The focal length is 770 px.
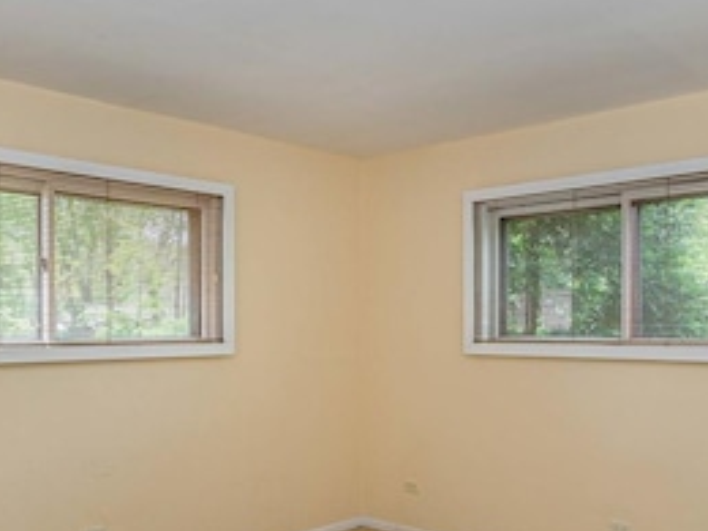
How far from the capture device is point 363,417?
16.7 ft

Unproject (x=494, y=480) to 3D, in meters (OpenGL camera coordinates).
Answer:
(0.82, -1.26, -4.32)

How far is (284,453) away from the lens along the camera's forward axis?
4.66m

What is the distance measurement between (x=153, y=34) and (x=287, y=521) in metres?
2.90

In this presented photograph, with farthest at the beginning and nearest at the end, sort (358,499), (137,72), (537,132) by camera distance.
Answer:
(358,499) → (537,132) → (137,72)

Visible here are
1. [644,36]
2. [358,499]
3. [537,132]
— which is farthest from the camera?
[358,499]

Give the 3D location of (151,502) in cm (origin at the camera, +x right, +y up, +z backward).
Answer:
(-105, -125, -402)

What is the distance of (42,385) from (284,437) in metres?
1.49

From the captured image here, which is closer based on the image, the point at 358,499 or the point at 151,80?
the point at 151,80

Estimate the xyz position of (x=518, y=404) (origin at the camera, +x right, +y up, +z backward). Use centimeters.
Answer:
(94, -79, -423)

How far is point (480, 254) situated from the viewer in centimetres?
453

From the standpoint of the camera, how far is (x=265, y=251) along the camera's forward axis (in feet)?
15.3

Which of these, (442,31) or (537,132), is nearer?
(442,31)

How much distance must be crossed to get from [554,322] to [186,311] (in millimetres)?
2040

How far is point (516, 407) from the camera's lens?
4244mm

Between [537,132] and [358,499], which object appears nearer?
[537,132]

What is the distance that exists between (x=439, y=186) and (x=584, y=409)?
1.63m

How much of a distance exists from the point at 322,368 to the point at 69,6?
8.90 feet

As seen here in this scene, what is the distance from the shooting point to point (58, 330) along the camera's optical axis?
382 centimetres

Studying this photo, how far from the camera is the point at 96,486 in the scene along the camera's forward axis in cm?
384

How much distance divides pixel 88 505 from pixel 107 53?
6.91 feet

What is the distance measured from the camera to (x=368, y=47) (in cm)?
313

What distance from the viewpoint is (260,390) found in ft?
15.0
